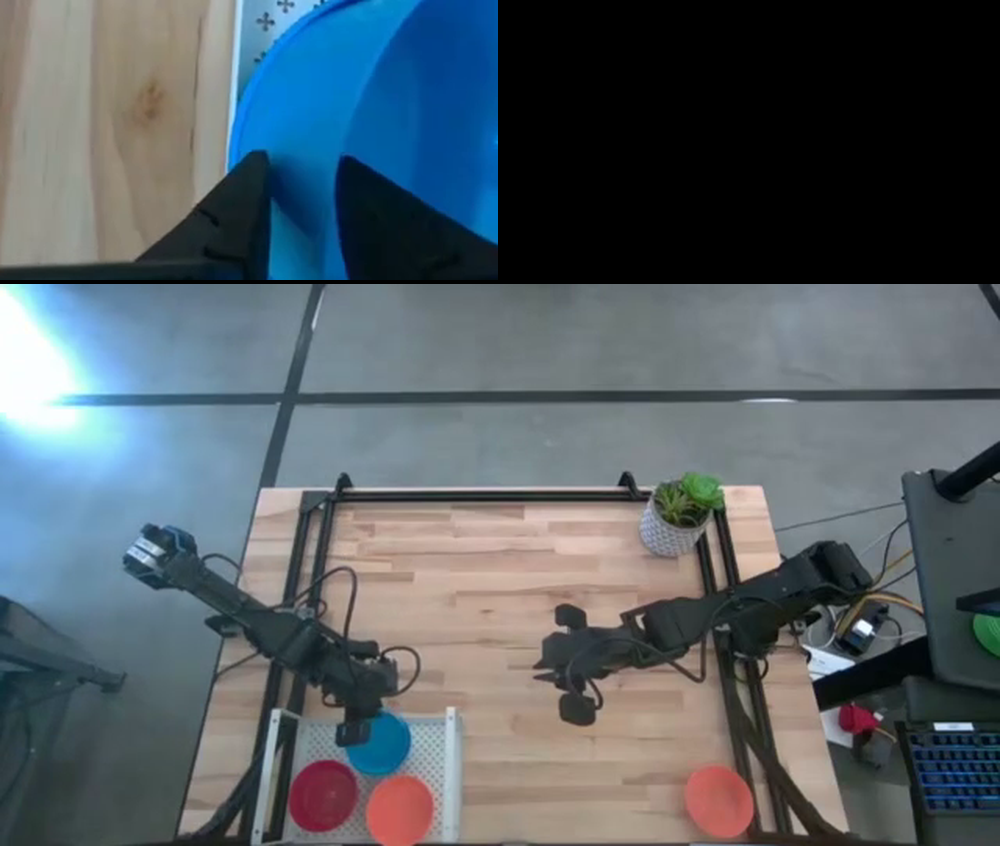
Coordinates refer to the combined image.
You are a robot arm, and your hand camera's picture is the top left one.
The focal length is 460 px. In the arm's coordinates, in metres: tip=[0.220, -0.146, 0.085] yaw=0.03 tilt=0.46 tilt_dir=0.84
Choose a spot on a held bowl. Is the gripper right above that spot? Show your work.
Held bowl: at (432, 118)
Where the gripper would land: (226, 136)
Error right in the picture ≈ 0.065 m
Error up in the picture ≈ 0.008 m
Picture right, in the arm's axes = (cos(yaw), sin(yaw)) = (cos(0.03), sin(0.03)) = (1.000, 0.030)
Picture up, in the arm's axes = (-sin(yaw), cos(yaw)) = (-0.030, 1.000)
Move = error right · picture right + error up · picture up = 0.065 · (1.000, 0.030) + 0.008 · (-0.030, 1.000) = (0.065, 0.010) m
New position = tip + move = (0.220, -0.146) + (0.065, 0.010) = (0.285, -0.136) m
Length of the move = √(0.065² + 0.010²) = 0.066 m
Lined up (within 0.02 m)? 0.066 ≥ 0.02, so no
